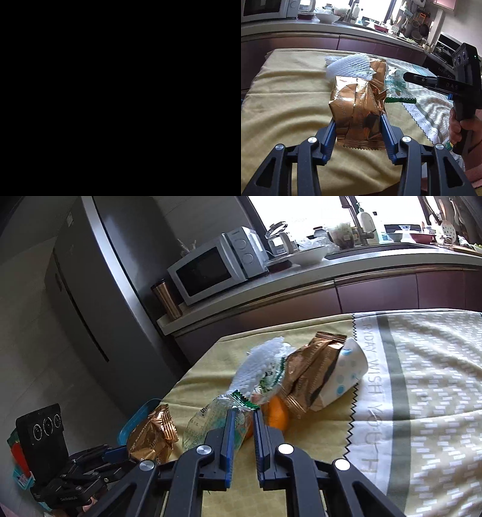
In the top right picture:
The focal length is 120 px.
Q1. The crumpled copper-gold snack wrapper at 356,102 is it farther from camera than pixel 415,84?
A1. no

Q2. camera to pixel 358,118 distance pls
Answer in cm. Leave out the unit.
A2. 11.5

Q3. distance camera the yellow tablecloth at 283,107
Answer in cm. Leave out the unit.
A3. 16.9

Q4. How far from the camera would you say pixel 381,140 is? Answer in cm. Leave out the unit.
A4. 12.0

